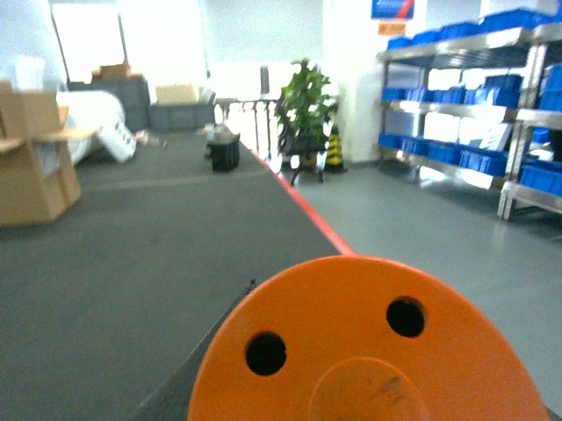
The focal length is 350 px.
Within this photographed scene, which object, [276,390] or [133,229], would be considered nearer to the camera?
[276,390]

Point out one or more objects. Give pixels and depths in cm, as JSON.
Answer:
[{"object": "orange cap", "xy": [369, 350], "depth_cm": 7.1}]

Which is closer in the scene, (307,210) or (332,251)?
(332,251)

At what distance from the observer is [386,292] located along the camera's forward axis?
74 mm

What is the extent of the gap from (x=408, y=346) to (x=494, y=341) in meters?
0.02

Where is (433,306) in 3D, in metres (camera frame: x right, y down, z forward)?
(0.030, 0.018, 0.071)

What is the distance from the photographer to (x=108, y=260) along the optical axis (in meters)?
0.83

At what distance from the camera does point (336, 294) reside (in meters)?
0.07

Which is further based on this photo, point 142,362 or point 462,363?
point 142,362

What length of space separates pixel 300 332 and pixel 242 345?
0.01 meters

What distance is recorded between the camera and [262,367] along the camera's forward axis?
0.08 meters

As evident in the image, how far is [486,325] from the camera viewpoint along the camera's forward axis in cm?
6.8

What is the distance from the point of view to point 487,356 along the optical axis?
66 mm

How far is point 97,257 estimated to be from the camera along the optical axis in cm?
85.0

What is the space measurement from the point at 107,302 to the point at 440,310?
723 millimetres

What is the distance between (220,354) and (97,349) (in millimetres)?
586

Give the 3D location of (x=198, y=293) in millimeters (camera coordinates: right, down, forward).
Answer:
(-176, 148, 697)

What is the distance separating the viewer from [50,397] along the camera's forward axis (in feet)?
1.54
